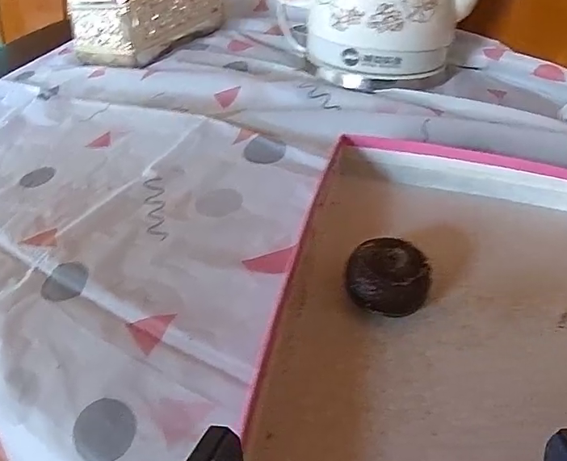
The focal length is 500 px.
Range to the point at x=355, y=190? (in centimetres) 32.0 cm
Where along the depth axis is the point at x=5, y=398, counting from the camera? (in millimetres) 212 mm
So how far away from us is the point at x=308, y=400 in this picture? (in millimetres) 200 mm
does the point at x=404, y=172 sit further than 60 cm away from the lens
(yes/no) no
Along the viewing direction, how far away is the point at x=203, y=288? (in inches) 10.2 in
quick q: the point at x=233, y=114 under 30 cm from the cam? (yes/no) no
